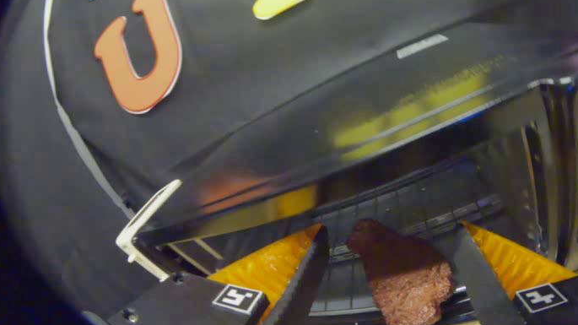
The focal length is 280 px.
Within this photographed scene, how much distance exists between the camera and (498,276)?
0.076m

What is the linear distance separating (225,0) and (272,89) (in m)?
0.240

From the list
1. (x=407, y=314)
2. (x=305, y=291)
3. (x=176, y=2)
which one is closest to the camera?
(x=305, y=291)

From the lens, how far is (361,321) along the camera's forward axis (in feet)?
0.607

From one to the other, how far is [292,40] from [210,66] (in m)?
0.193

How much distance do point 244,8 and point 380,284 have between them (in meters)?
0.550

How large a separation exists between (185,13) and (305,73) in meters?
0.335

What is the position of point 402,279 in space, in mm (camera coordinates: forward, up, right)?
(181, -108, 78)

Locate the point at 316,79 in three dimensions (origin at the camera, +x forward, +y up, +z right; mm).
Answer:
(485, 174, 45)

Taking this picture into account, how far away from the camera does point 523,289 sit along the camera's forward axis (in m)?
0.061

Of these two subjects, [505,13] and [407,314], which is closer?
[407,314]

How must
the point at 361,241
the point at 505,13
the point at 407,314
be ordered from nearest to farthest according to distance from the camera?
the point at 407,314
the point at 361,241
the point at 505,13

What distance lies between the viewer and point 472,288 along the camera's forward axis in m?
0.092

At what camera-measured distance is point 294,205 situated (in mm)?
112

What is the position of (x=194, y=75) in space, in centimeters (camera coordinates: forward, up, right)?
(55.6, 20.2, -22.6)

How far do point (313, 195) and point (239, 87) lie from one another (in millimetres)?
482

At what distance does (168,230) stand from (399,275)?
0.172 m

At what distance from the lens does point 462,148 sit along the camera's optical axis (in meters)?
0.078

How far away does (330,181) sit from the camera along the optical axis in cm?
10.0

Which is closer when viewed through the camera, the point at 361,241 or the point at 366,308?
the point at 366,308

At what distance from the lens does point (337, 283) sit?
9.07 inches

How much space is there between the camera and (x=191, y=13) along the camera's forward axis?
49.1 cm

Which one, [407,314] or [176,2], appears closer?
[407,314]
